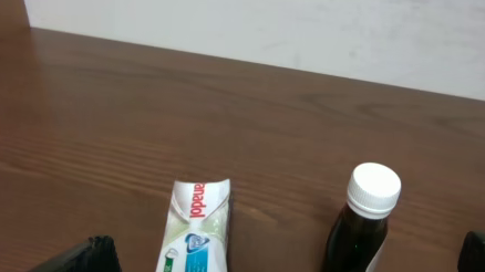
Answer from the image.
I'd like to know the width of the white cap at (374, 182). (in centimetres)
2.8
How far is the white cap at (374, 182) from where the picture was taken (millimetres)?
213
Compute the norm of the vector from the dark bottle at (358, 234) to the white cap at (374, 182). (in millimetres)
35
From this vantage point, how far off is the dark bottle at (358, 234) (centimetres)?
22.0
